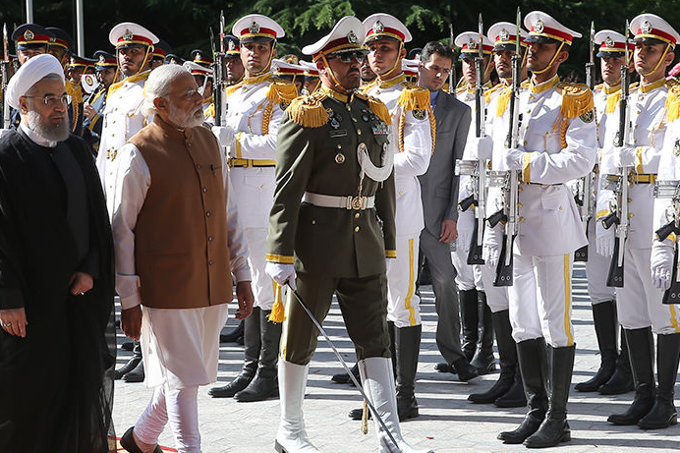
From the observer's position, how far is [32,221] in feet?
41.4

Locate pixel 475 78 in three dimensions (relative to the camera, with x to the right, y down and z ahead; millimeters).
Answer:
(997, -1095, 21732)

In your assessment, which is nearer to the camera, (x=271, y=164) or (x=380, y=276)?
(x=380, y=276)

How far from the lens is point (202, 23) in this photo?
6398 centimetres

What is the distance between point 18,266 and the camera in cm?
1251

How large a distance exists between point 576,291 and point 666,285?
45.6 ft

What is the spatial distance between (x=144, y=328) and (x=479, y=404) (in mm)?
4780

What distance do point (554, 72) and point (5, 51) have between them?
25.7 feet

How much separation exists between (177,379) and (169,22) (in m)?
54.7

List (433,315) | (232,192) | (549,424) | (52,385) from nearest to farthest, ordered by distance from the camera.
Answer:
(52,385) → (549,424) → (232,192) → (433,315)

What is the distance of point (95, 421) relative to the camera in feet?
41.9

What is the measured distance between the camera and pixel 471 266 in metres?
21.2

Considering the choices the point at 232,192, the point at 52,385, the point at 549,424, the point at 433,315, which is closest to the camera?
the point at 52,385

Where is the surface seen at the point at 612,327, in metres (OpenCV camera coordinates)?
(1.74, 0.65, 18.86)

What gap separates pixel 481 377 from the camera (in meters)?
19.7

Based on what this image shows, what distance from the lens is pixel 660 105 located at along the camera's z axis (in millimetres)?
16964

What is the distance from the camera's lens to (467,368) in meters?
19.5

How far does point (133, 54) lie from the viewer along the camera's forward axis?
20.4m

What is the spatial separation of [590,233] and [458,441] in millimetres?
3890

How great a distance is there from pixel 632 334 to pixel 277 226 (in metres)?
3.63

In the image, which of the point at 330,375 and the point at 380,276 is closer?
the point at 380,276

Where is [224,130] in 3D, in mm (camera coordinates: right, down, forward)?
(-760, -634, 19377)

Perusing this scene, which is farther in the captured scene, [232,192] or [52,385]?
[232,192]
